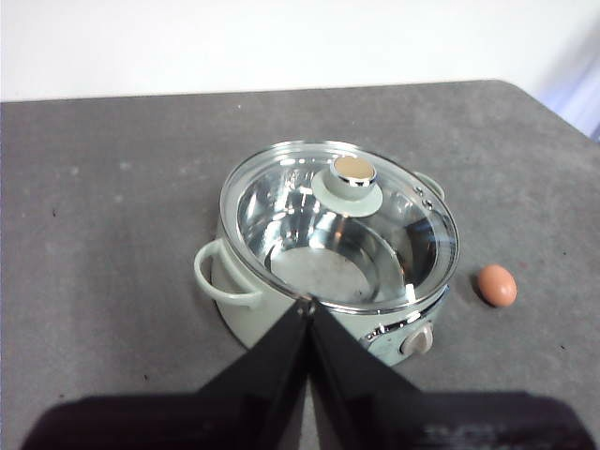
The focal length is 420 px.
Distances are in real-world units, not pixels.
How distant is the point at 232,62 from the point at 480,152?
493 millimetres

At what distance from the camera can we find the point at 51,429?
52mm

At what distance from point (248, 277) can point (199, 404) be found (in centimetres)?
30.2

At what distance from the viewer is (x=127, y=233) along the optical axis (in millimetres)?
525

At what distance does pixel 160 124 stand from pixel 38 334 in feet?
1.284

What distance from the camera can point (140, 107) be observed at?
2.368 ft

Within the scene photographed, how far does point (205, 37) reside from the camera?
72.3cm

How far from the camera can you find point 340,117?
2.674 ft

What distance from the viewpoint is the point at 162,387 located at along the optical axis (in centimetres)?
40.3

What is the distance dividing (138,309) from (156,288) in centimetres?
3.1

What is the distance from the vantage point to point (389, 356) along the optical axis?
386mm

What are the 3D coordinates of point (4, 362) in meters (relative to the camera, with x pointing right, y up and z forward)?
(-0.279, -0.126, 0.392)

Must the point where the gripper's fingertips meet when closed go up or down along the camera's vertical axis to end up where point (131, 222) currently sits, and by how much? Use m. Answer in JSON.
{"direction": "up", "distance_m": 0.031}

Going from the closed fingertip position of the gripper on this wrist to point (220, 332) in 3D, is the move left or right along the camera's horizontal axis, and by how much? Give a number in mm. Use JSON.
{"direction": "left", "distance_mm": 92}

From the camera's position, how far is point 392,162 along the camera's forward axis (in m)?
0.500

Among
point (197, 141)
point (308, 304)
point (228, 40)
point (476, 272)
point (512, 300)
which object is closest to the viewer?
point (308, 304)

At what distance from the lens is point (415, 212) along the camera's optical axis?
18.62 inches

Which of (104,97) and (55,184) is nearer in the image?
(55,184)

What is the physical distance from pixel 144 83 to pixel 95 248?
14.44 inches

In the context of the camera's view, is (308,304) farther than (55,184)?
No

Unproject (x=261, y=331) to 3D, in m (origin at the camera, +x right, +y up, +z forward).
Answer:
(-0.041, -0.095, 0.381)

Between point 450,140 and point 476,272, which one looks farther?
point 450,140

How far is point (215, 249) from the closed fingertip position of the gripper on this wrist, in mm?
262

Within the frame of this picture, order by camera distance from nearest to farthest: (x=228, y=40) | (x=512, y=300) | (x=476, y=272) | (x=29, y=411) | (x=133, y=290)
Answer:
(x=29, y=411), (x=133, y=290), (x=512, y=300), (x=476, y=272), (x=228, y=40)

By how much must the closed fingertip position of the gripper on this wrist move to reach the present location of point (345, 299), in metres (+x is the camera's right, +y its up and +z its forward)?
(0.044, -0.057, 0.351)

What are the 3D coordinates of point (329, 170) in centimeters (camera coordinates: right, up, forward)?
(2.0, 5.0, 38.5)

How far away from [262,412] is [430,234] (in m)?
0.407
